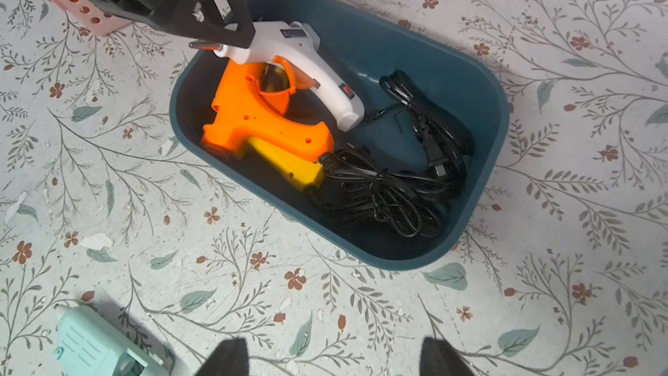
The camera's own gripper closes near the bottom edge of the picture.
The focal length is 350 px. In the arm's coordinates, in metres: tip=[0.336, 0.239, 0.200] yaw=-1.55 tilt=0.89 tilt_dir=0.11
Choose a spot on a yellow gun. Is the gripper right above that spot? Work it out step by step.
Yellow gun: pixel (297, 166)
Going straight down, the gripper lands at: (360, 342)
Error right in the picture ≈ -0.050 m
Error up in the picture ≈ 0.127 m
Picture right, in the arm's axes = (cos(yaw), sin(yaw)) = (cos(-1.55), sin(-1.55)) = (0.021, -1.000)
Picture up, in the arm's axes = (-sin(yaw), cos(yaw)) = (1.000, 0.021)
Move = error right * picture right + error up * picture up = -0.050 * (0.021, -1.000) + 0.127 * (1.000, 0.021) = (0.126, 0.053) m
New position = tip + move = (0.336, 0.239) + (0.126, 0.053) = (0.462, 0.292) m
Length of the move = sqrt(0.126^2 + 0.053^2) = 0.137 m
Lined up (within 0.02 m)? 0.137 >= 0.02, so no
